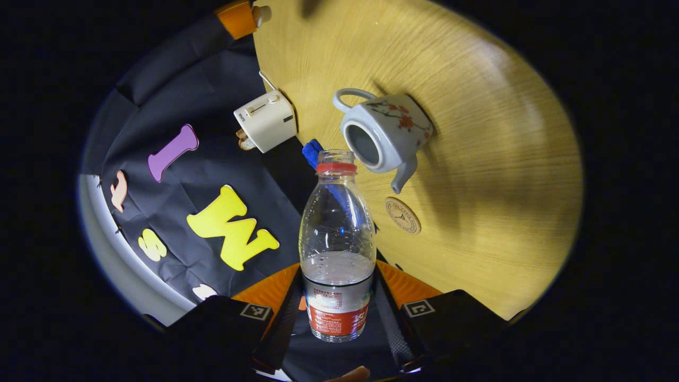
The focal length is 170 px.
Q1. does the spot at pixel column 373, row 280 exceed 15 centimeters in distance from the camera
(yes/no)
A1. no

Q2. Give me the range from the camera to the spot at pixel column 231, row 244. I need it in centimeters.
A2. 57.0

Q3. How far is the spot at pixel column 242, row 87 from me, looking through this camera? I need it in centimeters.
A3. 41.4

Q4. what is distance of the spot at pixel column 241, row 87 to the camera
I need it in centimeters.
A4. 41.2

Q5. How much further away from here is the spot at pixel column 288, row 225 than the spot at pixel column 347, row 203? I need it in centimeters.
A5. 51.5

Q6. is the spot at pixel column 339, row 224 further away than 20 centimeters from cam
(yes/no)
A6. no

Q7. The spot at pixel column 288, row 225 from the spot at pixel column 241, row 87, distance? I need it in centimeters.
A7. 63.1

